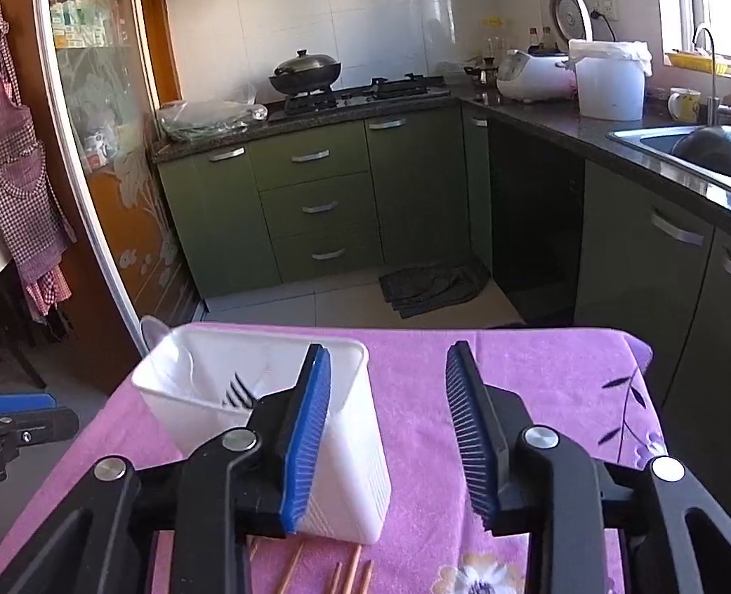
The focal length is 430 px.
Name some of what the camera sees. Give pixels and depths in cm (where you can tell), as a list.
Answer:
- cloth [491,557]: 26.0 cm
- holder [345,479]: 22.9 cm
- glass sliding door [106,142]

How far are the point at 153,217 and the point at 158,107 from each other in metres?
0.535

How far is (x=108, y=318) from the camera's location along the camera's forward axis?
4.235ft

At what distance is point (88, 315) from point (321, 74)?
134.1 cm

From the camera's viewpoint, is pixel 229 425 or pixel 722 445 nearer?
pixel 229 425

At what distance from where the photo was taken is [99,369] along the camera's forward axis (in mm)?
1464

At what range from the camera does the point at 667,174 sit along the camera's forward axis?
0.595 m

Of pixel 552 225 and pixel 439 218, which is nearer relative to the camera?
pixel 552 225

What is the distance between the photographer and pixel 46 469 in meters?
1.206

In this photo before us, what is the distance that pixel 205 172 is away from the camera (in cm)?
164.1

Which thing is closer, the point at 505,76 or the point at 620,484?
the point at 620,484

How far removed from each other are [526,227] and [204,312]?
151.1cm

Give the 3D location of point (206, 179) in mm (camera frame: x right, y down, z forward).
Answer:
(-663, -473, 1657)

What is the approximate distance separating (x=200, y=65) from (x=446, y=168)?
53.34 inches

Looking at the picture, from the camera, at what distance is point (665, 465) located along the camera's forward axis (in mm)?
68

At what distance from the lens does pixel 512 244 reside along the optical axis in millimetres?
1457

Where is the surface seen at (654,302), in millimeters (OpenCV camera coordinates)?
(559, 23, 708)

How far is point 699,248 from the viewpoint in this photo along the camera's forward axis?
547mm
